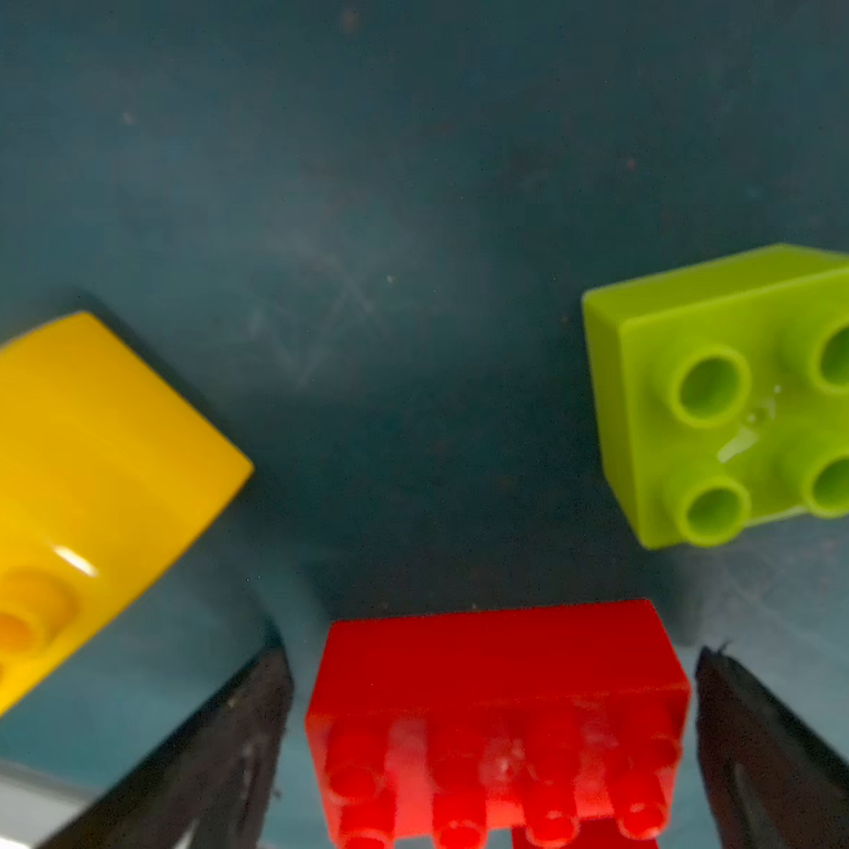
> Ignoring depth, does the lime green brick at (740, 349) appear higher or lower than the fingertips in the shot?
higher
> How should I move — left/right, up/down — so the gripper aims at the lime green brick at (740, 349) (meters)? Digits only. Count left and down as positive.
(-0.030, -0.068)
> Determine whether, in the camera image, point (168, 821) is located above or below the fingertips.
below
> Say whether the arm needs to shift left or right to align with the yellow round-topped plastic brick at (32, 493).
left
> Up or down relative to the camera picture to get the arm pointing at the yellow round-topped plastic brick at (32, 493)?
up
